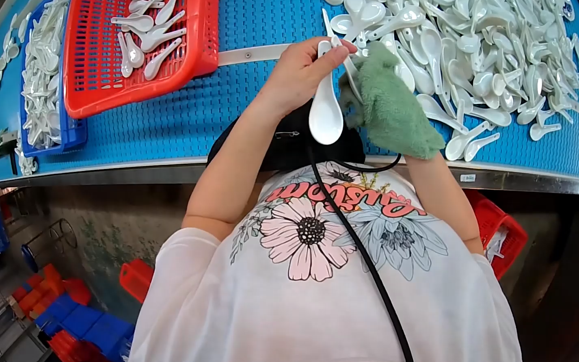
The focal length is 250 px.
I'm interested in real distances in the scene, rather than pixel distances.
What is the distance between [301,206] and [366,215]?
0.07 meters

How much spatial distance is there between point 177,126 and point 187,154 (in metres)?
0.07

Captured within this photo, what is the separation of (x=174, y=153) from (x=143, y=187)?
4.719ft

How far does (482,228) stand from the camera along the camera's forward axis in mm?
784

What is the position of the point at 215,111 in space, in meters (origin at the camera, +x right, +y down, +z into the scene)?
(-0.154, -0.146, 0.491)

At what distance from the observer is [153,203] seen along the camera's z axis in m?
1.73

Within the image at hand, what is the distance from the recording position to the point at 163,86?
12.31 inches

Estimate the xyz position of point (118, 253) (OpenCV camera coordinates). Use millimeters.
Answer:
(-1515, 610, 1758)

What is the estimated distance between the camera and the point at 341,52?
0.25 meters

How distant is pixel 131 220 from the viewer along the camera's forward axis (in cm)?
172.8

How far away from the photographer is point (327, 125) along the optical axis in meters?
0.30

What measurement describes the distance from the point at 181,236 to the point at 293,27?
16.38 inches

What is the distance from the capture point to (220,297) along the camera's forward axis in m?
0.19

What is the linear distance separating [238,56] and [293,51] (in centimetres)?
24.9

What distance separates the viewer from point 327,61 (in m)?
0.25

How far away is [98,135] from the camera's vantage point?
0.55m

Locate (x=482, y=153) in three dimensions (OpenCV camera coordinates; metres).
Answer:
(0.425, -0.068, 0.427)

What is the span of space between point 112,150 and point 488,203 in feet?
4.72
